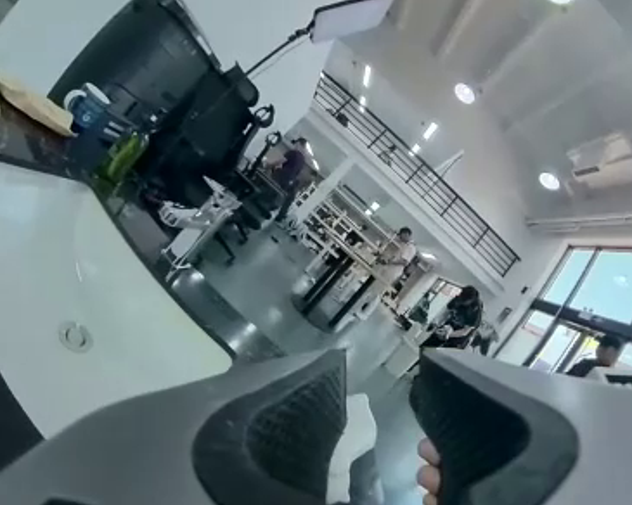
Of the two, pixel column 172, row 177 and pixel column 516, row 52, the farther is pixel column 516, row 52.
The distance from the camera to pixel column 596, row 16 is 1.50 metres.
Pixel column 456, row 11 has a depth from the camera of 3.48 metres.
The camera is separated from pixel column 473, row 175 by 5.38 metres.
Of the two, pixel column 341, row 26 and pixel column 191, row 287, the farther is pixel column 341, row 26.
